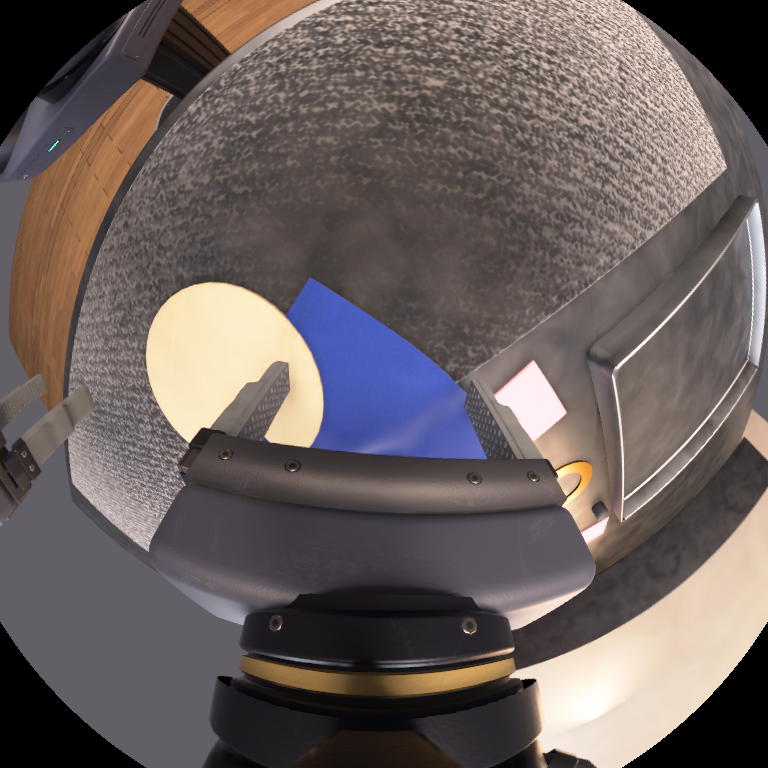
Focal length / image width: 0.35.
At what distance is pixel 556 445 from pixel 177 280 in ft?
1.196

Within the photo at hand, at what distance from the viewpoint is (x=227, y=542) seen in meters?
0.044

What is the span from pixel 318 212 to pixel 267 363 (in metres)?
0.105

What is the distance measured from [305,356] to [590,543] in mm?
624

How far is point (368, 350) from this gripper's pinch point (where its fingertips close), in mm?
27

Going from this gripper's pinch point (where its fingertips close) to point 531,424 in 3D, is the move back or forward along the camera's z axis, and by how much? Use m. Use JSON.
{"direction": "forward", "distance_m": 0.051}

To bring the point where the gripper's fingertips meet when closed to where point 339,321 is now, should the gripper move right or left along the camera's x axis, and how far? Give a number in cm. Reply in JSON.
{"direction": "left", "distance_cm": 2.5}

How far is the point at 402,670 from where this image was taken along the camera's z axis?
24 mm

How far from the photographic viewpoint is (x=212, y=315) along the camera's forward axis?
0.518 feet

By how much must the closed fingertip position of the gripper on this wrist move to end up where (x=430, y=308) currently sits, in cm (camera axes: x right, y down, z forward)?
(3.2, -4.8, 0.1)

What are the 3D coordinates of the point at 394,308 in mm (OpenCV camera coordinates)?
(7, -47, 165)

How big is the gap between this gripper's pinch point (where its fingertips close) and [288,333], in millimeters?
68

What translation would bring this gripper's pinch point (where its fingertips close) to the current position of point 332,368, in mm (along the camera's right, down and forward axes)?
(-32, -11, 18)

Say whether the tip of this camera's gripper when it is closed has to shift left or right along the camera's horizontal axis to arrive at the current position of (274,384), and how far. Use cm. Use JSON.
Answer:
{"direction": "left", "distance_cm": 5.4}

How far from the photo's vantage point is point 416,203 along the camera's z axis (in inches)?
5.27

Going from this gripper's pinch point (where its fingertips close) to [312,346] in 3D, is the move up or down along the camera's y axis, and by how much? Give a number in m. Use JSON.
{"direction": "up", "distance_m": 0.025}

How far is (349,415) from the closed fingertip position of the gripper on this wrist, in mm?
49

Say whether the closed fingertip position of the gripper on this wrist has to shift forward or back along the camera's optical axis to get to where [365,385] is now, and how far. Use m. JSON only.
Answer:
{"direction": "forward", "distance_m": 0.025}

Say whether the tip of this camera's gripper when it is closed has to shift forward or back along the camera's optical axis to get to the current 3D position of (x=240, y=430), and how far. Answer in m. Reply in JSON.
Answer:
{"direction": "back", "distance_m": 0.068}

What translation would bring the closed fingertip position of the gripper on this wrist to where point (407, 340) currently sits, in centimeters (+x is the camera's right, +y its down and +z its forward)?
(1.8, -2.9, 1.1)
